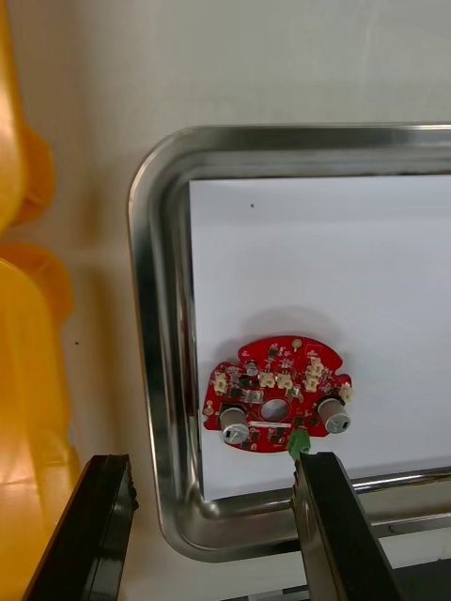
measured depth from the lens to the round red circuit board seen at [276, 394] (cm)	23
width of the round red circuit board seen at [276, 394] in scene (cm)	9
